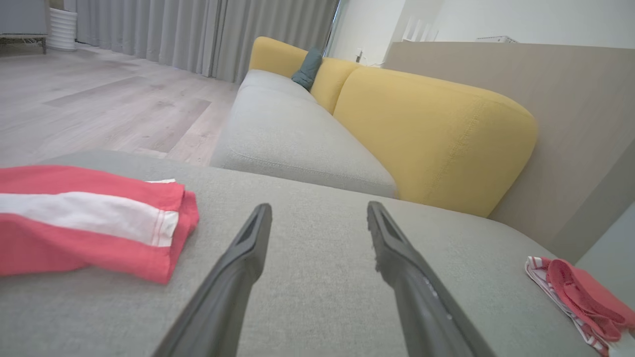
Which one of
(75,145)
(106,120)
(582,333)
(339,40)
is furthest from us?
(339,40)

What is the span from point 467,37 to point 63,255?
1916mm

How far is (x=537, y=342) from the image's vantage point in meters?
0.285

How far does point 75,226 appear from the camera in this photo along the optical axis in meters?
0.192

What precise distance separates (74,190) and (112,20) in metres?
4.011

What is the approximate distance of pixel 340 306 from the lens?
0.247 meters

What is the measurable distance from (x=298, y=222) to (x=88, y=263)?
0.225m

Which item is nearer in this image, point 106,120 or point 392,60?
point 106,120

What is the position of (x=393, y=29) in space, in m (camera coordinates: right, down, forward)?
(0.556, -1.174, 1.743)

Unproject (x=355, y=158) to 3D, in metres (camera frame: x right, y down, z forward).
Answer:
(0.125, -0.098, 0.789)

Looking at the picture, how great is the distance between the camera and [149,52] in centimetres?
303.5

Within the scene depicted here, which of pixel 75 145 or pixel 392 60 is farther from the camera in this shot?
pixel 392 60

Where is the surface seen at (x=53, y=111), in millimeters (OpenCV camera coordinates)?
(-1367, -401, 1175)

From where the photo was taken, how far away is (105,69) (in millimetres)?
2120

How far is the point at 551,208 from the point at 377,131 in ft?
2.147

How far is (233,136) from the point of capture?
68.6 centimetres

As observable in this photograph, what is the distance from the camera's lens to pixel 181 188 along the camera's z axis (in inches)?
10.43

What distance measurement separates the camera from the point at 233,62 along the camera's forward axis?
3.338 metres

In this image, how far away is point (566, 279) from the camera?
0.367 meters

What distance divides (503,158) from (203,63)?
143.58 inches

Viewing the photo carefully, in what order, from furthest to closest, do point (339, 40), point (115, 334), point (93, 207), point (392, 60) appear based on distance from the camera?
point (339, 40)
point (392, 60)
point (93, 207)
point (115, 334)

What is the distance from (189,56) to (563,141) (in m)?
3.832
